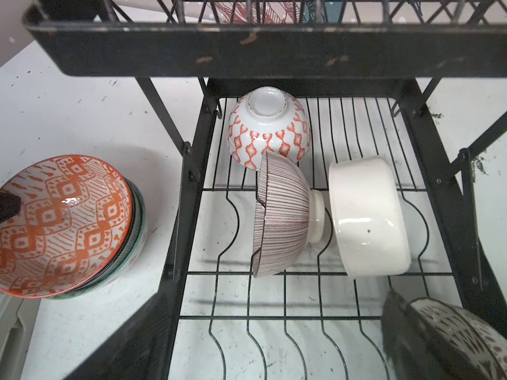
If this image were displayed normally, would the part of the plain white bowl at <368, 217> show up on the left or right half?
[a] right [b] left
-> a
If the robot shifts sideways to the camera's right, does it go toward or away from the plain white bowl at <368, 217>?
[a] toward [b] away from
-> a
